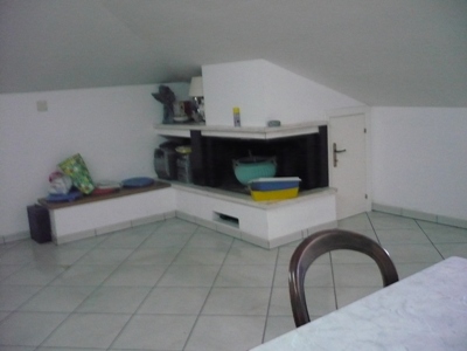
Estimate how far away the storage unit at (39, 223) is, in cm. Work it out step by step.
Endpoints: (36, 203), (41, 243)
Actual span ~ 40.1 cm
Apparent span = sqrt((41 - 36)**2 + (243 - 203)**2) = 40 px
Focal length ~ 470 px
Depth = focal length * actual span / apparent span = 470 * 40.1 / 40 = 471.2 cm
